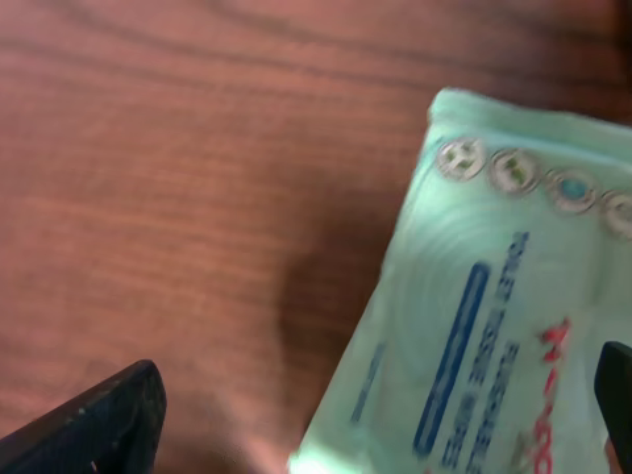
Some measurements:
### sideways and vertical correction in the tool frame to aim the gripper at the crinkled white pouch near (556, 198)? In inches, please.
right: 2.3 and up: 1.0

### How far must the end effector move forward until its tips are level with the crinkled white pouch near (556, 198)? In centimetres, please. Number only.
5.8

